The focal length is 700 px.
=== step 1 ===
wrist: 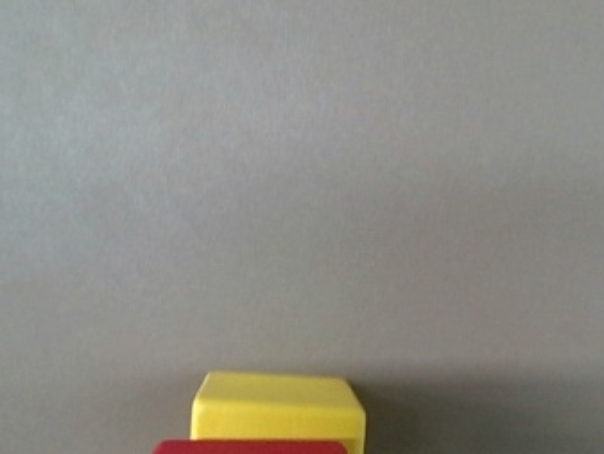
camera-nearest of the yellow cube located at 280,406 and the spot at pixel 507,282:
the yellow cube located at 280,406
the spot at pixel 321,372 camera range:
9.3 in
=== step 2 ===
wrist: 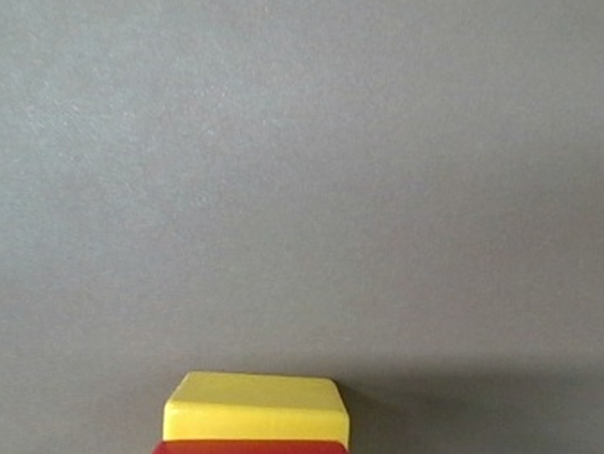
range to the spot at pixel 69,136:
8.8 in
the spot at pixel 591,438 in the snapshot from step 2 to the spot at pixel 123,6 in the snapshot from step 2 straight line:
8.1 in
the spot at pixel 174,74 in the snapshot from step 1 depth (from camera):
9.3 in
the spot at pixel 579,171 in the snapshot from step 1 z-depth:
9.5 in
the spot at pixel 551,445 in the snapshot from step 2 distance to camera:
8.9 in
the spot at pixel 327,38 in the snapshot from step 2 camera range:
8.9 in
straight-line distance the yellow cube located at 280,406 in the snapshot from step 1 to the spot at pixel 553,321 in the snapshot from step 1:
4.2 in
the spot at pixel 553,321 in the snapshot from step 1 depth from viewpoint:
9.4 in
